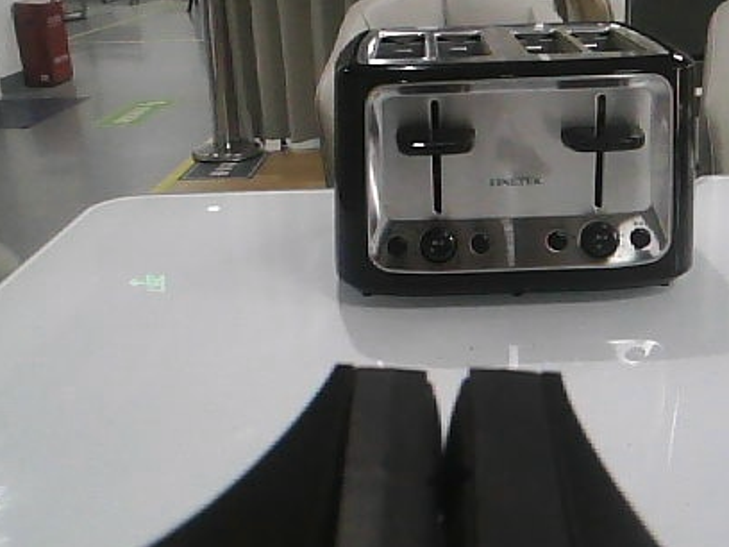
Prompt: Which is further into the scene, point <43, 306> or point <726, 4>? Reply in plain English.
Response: Point <726, 4> is further.

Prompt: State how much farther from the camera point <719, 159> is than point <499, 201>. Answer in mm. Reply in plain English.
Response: 629 millimeters farther.

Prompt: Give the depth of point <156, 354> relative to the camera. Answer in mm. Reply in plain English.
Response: That's 601 millimeters.

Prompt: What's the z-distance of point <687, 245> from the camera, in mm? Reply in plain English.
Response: The depth is 625 millimeters.

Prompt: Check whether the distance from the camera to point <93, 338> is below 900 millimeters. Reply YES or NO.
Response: YES

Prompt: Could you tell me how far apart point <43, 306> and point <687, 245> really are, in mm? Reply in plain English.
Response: Roughly 482 millimeters.

